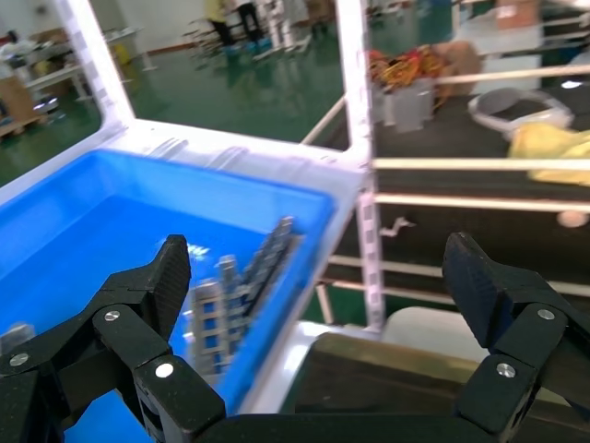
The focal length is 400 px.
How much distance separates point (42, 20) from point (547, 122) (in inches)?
244.98

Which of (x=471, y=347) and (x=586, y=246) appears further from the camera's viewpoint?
(x=586, y=246)

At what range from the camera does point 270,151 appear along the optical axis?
696mm

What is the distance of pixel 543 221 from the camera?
1403mm

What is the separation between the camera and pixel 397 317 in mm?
750

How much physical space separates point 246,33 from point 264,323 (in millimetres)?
6172

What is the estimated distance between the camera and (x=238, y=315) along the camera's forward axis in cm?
39.1

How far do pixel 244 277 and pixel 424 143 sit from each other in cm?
102.8

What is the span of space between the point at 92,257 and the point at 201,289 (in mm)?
186

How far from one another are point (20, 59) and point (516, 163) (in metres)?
5.394

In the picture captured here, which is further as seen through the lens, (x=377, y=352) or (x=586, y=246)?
(x=586, y=246)

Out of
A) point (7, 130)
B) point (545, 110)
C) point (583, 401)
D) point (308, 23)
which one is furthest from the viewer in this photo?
point (308, 23)

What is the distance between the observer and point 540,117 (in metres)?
1.141

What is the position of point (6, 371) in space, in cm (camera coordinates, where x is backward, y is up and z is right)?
(-8.7, -3.3, -6.4)

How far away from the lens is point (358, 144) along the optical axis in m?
0.611

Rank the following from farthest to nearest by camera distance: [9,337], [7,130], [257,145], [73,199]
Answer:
[7,130], [257,145], [73,199], [9,337]

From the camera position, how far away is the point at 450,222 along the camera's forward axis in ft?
4.897

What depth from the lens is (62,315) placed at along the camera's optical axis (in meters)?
0.422

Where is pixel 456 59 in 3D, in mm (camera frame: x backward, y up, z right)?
(-1569, 632, 631)

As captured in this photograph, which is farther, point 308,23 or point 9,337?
point 308,23

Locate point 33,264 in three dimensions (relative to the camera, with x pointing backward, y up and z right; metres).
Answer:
(-0.484, -0.053, -0.320)

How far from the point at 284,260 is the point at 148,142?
1.498ft

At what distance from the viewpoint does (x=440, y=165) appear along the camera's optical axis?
41.86 inches
